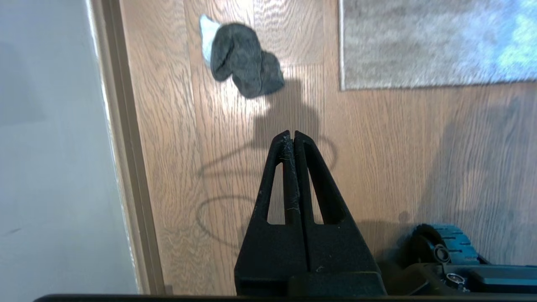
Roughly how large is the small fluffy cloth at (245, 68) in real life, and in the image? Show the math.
True size ≈ 13.8 cm
Edge pixels: (216, 33), (266, 94)
Apparent size = sqrt((266 - 216)^2 + (94 - 33)^2) = 79 px
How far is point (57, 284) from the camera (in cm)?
35.5
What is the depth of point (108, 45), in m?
0.46
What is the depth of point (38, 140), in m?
0.33
